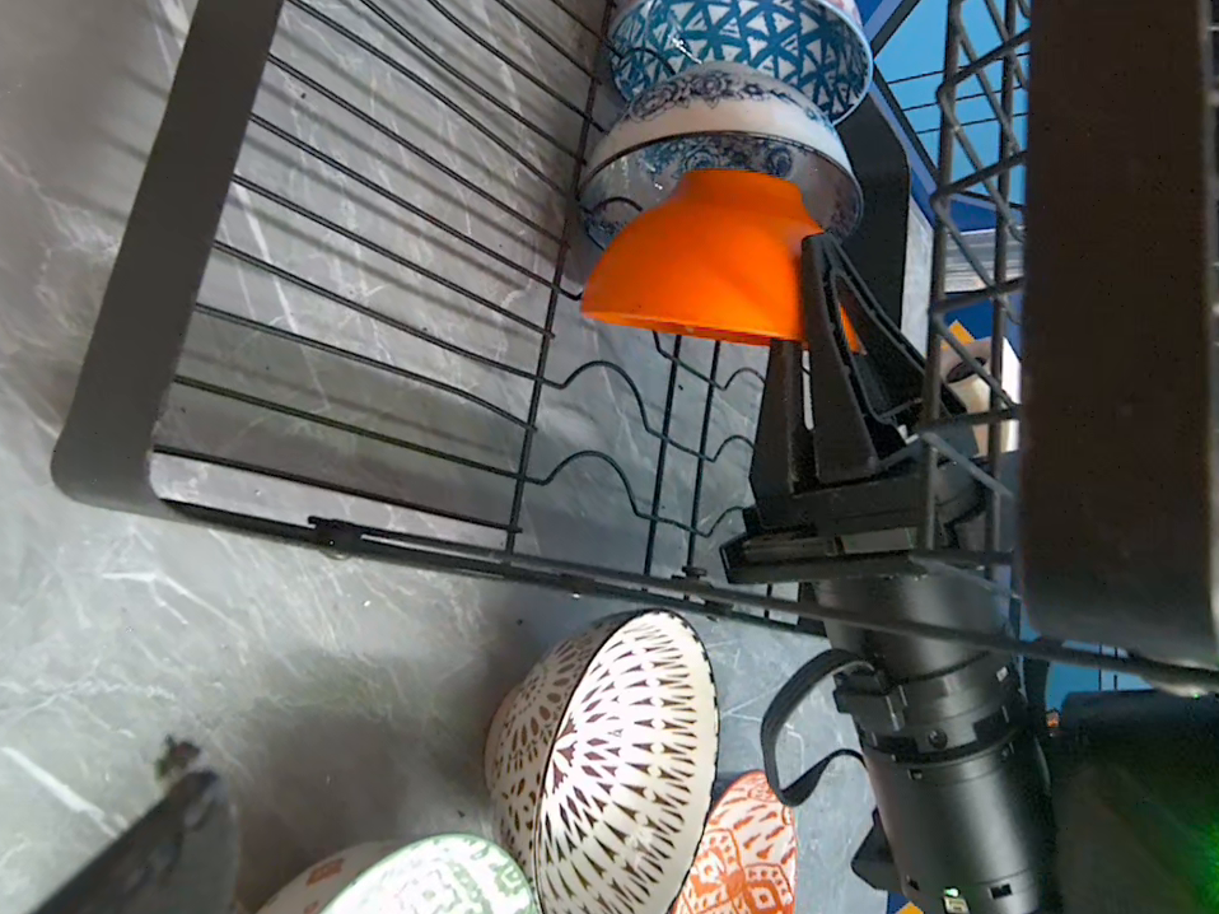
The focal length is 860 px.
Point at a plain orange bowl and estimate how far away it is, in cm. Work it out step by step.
Location: (692, 271)
Endpoints: (616, 237), (799, 267)
Size in the image = sqrt((799 - 616)^2 + (267 - 237)^2) = 185 px
Real size ≈ 6.6 cm
Distance from the camera = focal length * real size / size in the image = 860 * 6.6 / 185 = 30.7 cm
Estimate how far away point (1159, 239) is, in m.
0.09
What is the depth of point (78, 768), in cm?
22.2
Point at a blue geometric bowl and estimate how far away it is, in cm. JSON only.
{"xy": [734, 45], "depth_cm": 33.7}
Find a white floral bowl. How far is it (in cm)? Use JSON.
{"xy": [720, 152], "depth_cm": 31.9}
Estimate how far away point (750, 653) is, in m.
0.51
